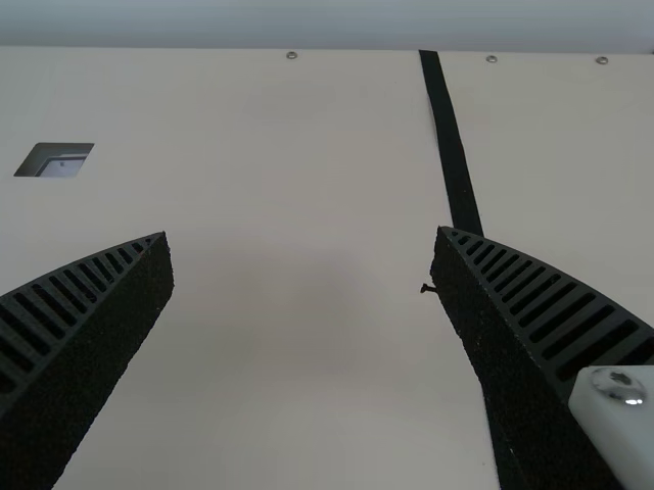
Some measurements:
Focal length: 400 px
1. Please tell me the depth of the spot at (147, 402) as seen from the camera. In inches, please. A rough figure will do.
10 inches
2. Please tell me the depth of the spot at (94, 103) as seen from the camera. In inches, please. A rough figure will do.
18 inches
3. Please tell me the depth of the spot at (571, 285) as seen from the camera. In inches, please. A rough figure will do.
3 inches
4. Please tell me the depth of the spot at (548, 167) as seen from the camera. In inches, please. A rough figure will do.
15 inches
